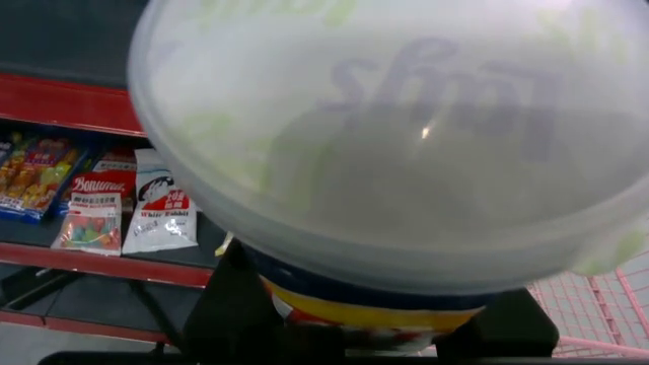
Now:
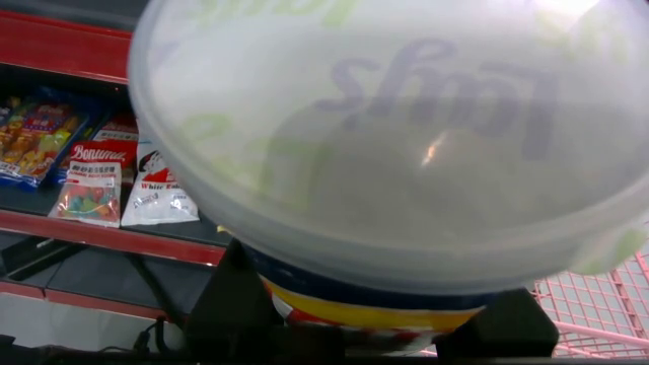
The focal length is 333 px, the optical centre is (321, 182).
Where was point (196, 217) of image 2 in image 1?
[194, 242]
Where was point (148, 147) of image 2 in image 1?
[147, 176]
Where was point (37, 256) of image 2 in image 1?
[36, 284]
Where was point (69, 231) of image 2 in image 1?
[71, 261]
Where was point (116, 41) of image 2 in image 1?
[124, 99]
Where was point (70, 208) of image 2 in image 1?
[73, 238]
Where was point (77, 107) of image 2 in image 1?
[76, 140]
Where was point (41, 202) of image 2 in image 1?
[44, 234]
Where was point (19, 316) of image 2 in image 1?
[18, 346]
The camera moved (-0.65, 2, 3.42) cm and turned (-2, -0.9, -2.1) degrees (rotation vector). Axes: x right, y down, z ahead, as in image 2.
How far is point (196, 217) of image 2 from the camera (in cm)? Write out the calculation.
Same point in image 1: (194, 242)
Lens distortion: small
With the camera's turn undone = (194, 242) rotated by (2, 0.9, 2.1) degrees = (199, 225)
Shift in y = 225 - 217 = 8 px, too small to triangulate
Estimated depth ~ 61.7 cm
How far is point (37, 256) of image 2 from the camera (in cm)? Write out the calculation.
Same point in image 1: (36, 284)
Lens distortion: small
With the camera's turn undone = (36, 284) rotated by (2, 0.9, 2.1) degrees = (44, 260)
Shift in x = 44 - 37 = 7 px, too small to triangulate
Estimated depth ~ 93.8 cm
